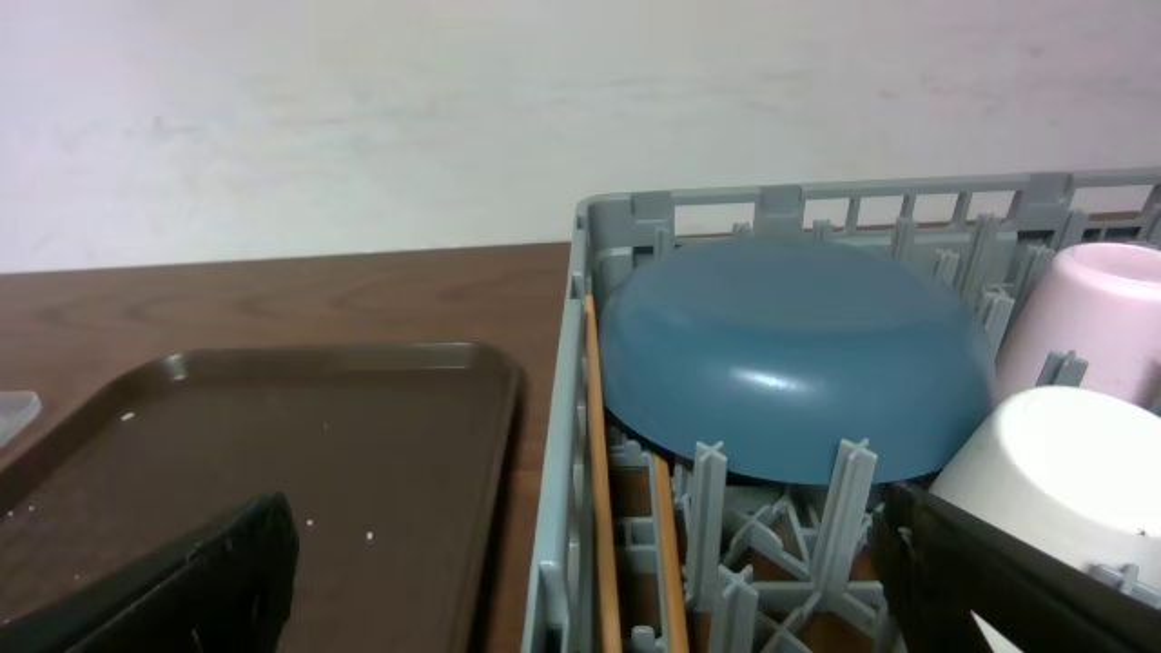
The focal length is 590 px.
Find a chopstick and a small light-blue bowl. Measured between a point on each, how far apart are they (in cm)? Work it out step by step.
Chopstick: at (599, 447), depth ≈ 26.0 cm
Small light-blue bowl: at (788, 347), depth ≈ 24.2 cm
Difference across the image ≈ 8.9 cm
Depth difference = 26.0 - 24.2 = 1.8 cm
Straight-line distance = √(difference across the image² + depth difference²) = √(8.9² + 1.8²) = 9.1 cm
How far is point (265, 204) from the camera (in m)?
0.607
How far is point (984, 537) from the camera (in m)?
0.076
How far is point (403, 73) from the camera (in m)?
0.541
